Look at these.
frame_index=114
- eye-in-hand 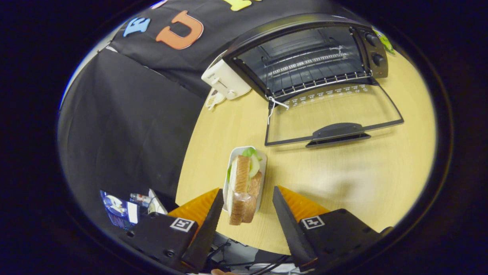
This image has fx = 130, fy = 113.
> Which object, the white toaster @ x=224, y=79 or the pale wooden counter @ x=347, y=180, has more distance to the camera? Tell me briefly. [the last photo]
The farther one is the white toaster.
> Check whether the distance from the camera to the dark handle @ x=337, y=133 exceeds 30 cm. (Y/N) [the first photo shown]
N
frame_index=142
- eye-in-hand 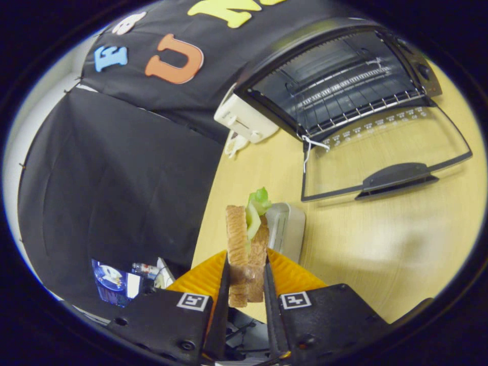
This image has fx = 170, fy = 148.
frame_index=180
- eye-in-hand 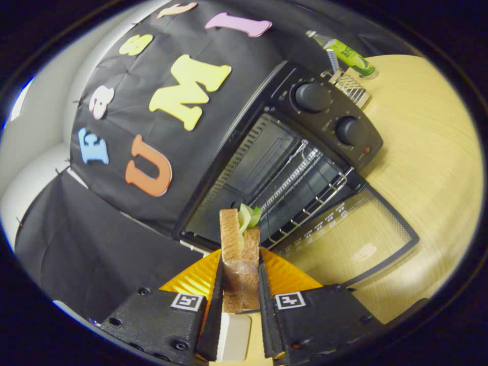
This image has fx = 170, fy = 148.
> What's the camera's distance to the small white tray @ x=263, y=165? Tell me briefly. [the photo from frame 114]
About 24.3 cm.
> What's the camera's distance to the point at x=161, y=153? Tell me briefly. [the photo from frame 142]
Approximately 90.0 cm.
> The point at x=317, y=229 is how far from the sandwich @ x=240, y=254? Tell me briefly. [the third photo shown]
Straight line: 14.4 cm.
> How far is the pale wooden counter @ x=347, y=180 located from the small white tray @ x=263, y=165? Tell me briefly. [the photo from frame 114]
Somewhere around 15.8 cm.
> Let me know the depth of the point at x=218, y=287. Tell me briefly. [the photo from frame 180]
About 7.6 cm.
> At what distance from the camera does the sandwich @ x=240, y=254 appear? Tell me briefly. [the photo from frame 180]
The depth is 11.1 cm.
